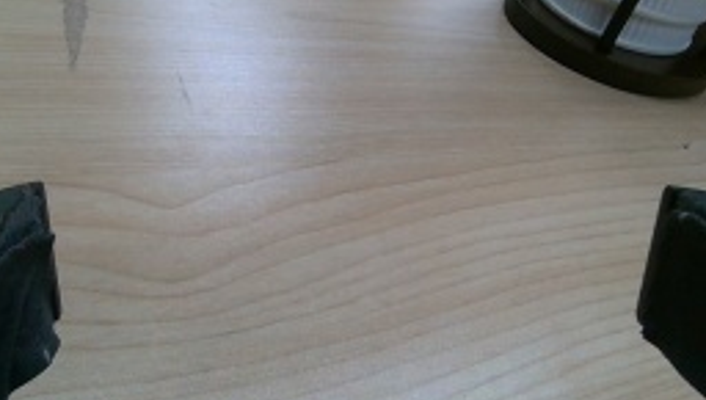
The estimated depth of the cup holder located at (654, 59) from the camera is 0.29 metres.
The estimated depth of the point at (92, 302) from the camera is 0.13 metres.
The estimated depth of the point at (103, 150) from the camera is 0.17 metres.
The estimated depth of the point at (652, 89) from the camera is 0.29 metres.
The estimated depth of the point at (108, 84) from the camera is 0.19 metres.
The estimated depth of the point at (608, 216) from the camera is 0.21 metres.
